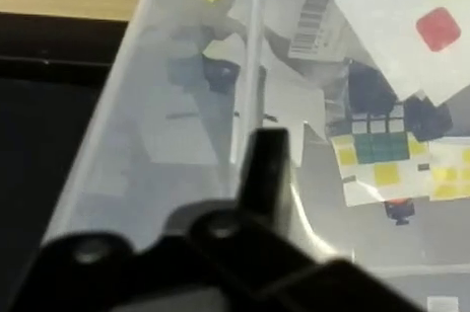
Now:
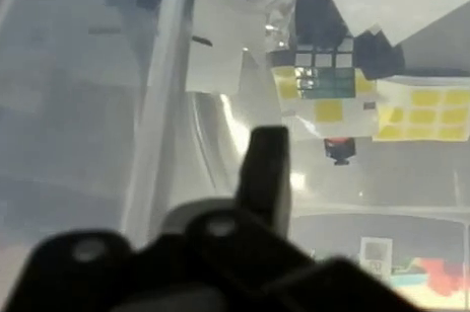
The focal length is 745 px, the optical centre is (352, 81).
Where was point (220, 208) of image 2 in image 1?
on the gripper
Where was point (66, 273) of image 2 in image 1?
on the gripper
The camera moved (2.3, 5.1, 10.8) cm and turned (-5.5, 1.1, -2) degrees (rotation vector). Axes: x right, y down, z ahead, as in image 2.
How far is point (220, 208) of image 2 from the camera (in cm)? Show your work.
Match in image 1: it moves with the camera, so can't triangulate
Estimated depth ≈ 11.8 cm
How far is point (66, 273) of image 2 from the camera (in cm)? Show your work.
Match in image 1: it moves with the camera, so can't triangulate
Estimated depth ≈ 10.1 cm
